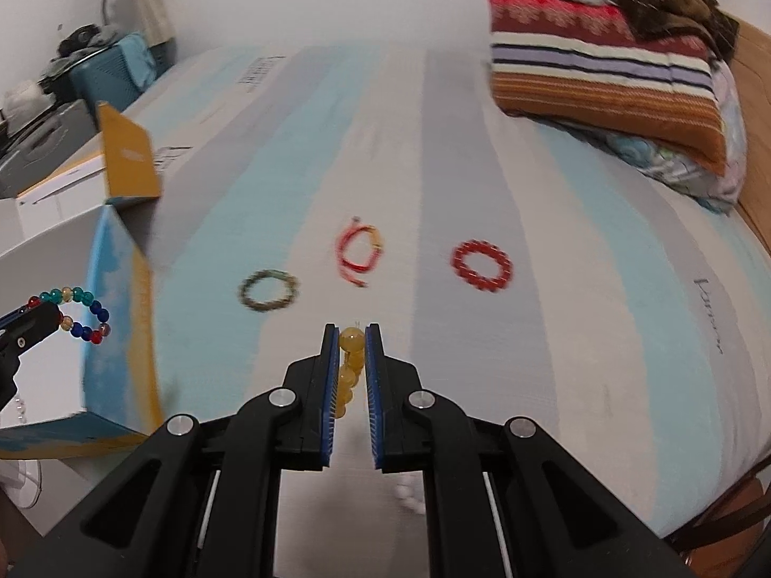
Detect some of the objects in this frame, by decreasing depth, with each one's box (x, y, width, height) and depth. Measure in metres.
- red string bracelet: [336, 217, 47, 71], 0.365 m
- red bead bracelet: [450, 240, 63, 52], 0.354 m

